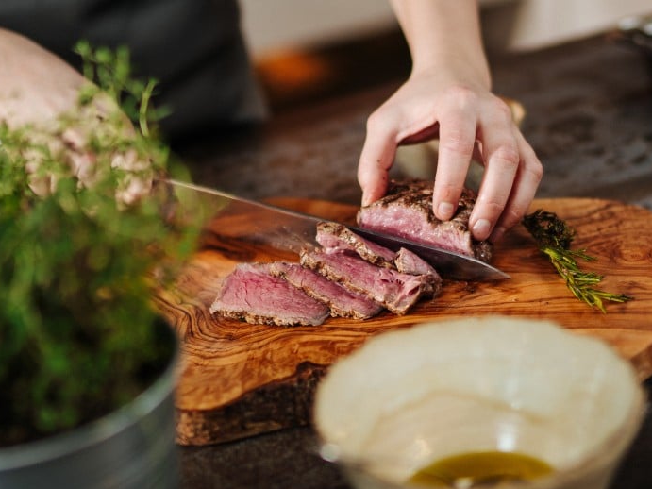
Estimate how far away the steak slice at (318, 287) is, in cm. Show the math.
Opposite edges: (267, 266), (372, 317)
Real size ≈ 7.0 cm
Size in pixels = √((372 - 267)² + (317 - 266)²) = 117 px
Focal length ≈ 1510 px
Depth = focal length × real size / size in pixels = 1510 × 7.0 / 117 = 90.3 cm
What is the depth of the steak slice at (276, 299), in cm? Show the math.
Opposite edges: (220, 288), (329, 314)
Real size ≈ 6.6 cm
Size in pixels = √((329 - 220)² + (314 - 288)²) = 112 px
Depth = focal length × real size / size in pixels = 1510 × 6.6 / 112 = 89.0 cm
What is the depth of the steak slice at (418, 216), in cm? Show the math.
Opposite edges: (359, 210), (491, 246)
Real size ≈ 8.6 cm
Size in pixels = √((491 - 359)² + (246 - 210)²) = 137 px
Depth = focal length × real size / size in pixels = 1510 × 8.6 / 137 = 94.8 cm
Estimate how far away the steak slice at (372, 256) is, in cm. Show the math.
Opposite edges: (315, 228), (440, 282)
Real size ≈ 8.4 cm
Size in pixels = √((440 - 315)² + (282 - 228)²) = 136 px
Depth = focal length × real size / size in pixels = 1510 × 8.4 / 136 = 93.3 cm
